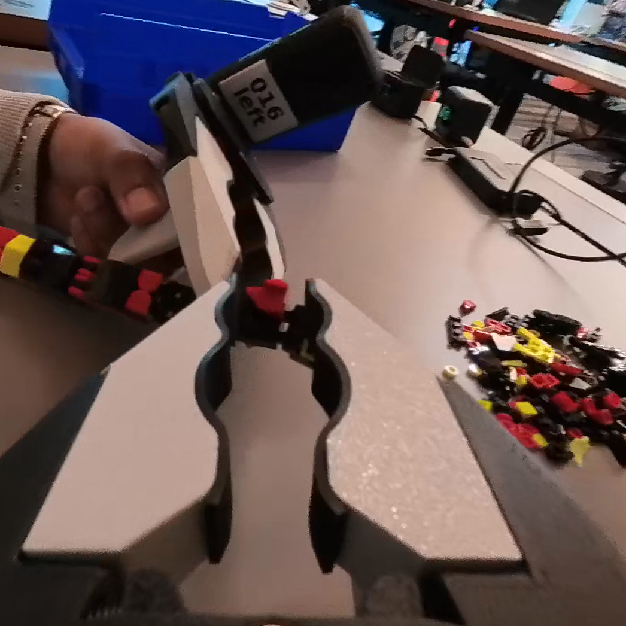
Hey, which is nearer the camera, the spot at 173,478 or the spot at 340,34?
the spot at 173,478
Can you tell me whether the spot at 365,543 or the spot at 514,97 is closer to the camera?
the spot at 365,543
From this vantage point, how far off is the spot at 495,188? Report lengths in inches.
20.8 inches
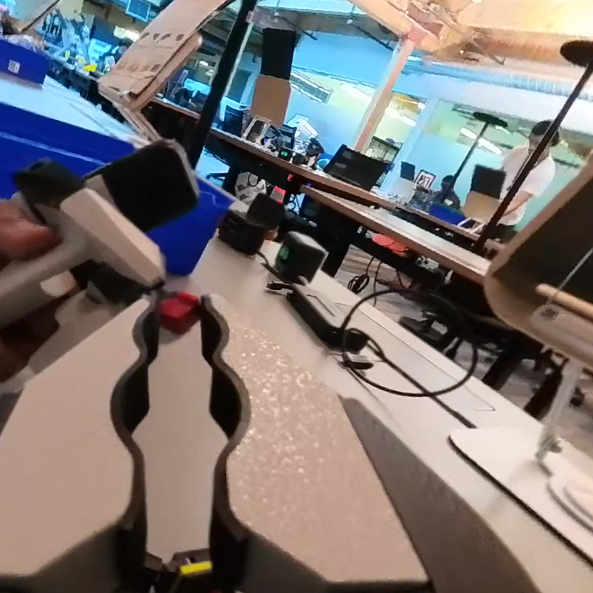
Hey, which is nearer the camera, the spot at 439,332 or the spot at 315,279?
the spot at 315,279
Can you tell me whether the spot at 182,404 or the spot at 545,199 is closer to the camera?
the spot at 182,404
From this vantage point, how far off is the spot at 157,318? Report lengths in inches.
4.9 inches
